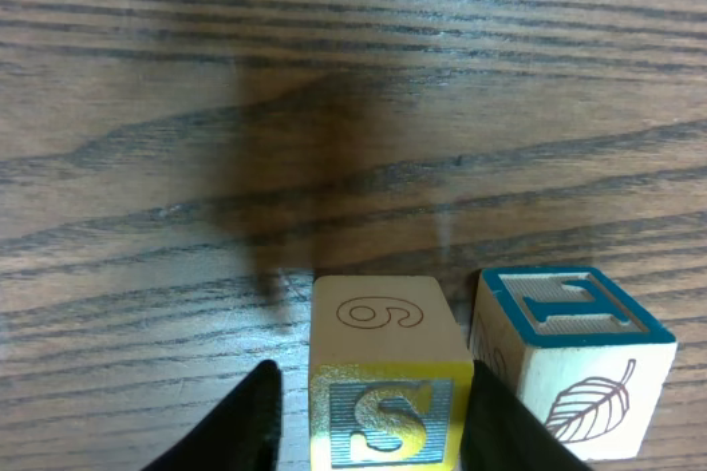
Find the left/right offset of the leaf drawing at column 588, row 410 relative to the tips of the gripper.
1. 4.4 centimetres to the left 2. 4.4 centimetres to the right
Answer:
2
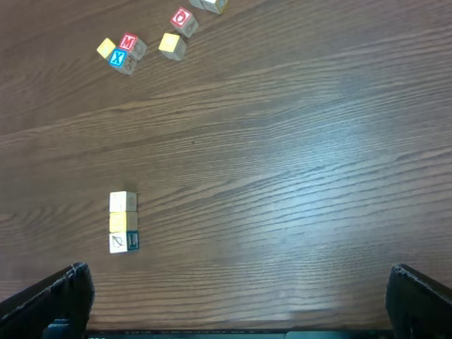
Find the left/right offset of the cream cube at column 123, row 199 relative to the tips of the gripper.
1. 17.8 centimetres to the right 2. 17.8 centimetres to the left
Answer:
2
